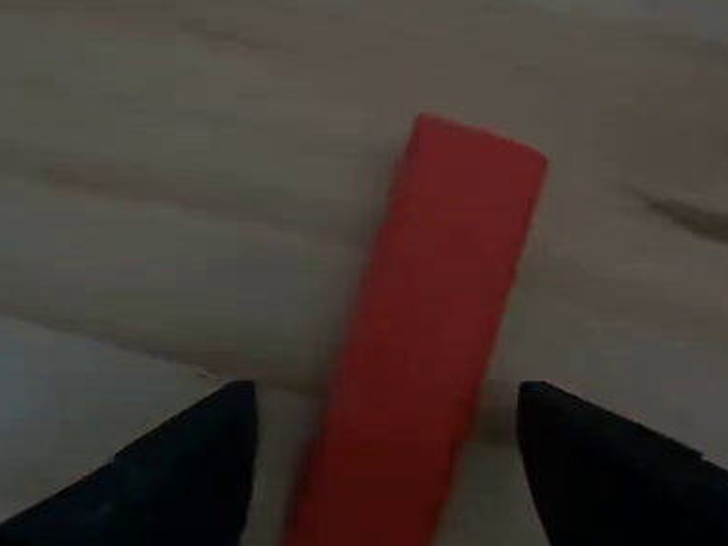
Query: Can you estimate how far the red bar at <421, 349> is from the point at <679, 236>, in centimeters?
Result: about 5.8 centimetres
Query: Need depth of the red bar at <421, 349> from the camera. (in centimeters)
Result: about 10.3 centimetres
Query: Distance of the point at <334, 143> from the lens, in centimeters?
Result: about 11.9 centimetres
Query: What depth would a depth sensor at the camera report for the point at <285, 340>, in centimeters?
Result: about 11.3 centimetres
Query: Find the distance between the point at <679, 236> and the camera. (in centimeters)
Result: about 12.2 centimetres
